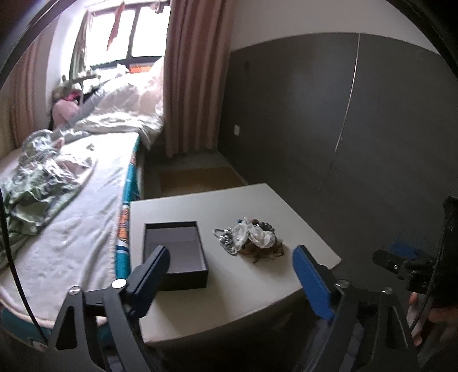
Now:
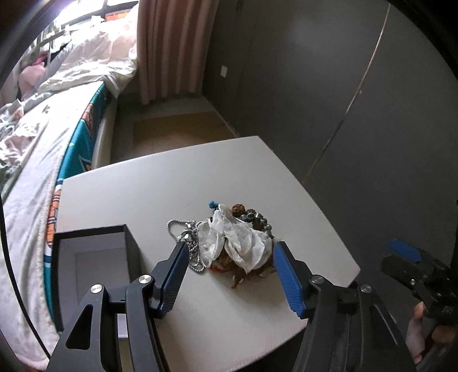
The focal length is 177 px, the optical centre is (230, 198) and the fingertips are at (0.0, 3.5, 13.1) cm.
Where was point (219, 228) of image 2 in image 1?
[245, 227]
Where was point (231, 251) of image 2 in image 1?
[252, 238]
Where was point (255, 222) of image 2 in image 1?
[265, 227]
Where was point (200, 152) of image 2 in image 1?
[221, 194]
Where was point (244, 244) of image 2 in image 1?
[259, 235]
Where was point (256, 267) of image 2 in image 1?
[266, 247]
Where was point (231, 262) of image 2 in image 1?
[252, 245]
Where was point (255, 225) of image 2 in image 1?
[265, 229]
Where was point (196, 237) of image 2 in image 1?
[231, 235]
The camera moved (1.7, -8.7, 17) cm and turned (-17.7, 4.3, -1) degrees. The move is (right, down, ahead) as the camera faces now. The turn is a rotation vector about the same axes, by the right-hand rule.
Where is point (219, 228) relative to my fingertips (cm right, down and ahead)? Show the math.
Match in image 1: (245, 227)
Lens distortion: small
Without the rotation = (245, 227) rotated by (17.7, -4.3, 1) degrees = (232, 172)
Shift in y = 172 − 228 = -56 px
Pixels from centre = 172 − 198 = -26 px
Depth = (focal length × move down − pixels from centre × move ahead) ÷ shift = (177 × (-8.7) − (-26) × 17) ÷ (-56) = (-1539.9 − (-442)) ÷ (-56) = -1097.9 ÷ (-56) = 19.6 cm
Right of the camera = (x − centre x) × depth ÷ focal length = (219 − 230) × 19.6 ÷ 177 = -1.2 cm
Down from the camera = (y − centre y) × depth ÷ focal length = (228 − 198) × 19.6 ÷ 177 = 3.3 cm
Offset = (right, down, depth) − fingertips = (-1.2, 3.3, 19.6) − (0.0, 3.5, 13.1) = (-1.2, -0.2, 6.5) cm
Between the fingers? no
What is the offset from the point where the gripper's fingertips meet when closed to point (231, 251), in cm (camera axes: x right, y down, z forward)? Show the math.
Match in image 1: (252, 238)
Lens distortion: small
Without the rotation = (252, 238) rotated by (17.7, -4.3, 1) degrees = (238, 183)
Shift in y = 183 − 251 = -68 px
Pixels from centre = 183 − 198 = -15 px
Depth = (focal length × move down − pixels from centre × move ahead) ÷ shift = (177 × (-8.7) − (-15) × 17) ÷ (-68) = (-1539.9 − (-255)) ÷ (-68) = -1284.9 ÷ (-68) = 18.9 cm
Right of the camera ≈ 0.2 cm
Down from the camera ≈ 5.8 cm
Offset = (right, down, depth) − fingertips = (0.2, 5.8, 18.9) − (0.0, 3.5, 13.1) = (0.2, 2.3, 5.8) cm
Between the fingers? no
